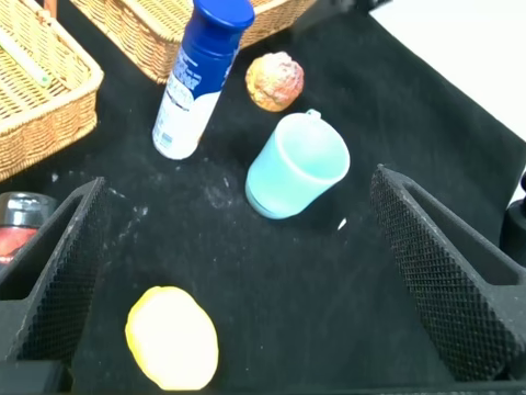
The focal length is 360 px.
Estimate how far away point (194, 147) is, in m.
0.387
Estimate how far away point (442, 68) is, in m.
0.701
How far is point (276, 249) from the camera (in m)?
0.376
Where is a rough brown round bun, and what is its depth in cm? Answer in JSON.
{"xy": [275, 82], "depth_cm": 45.3}
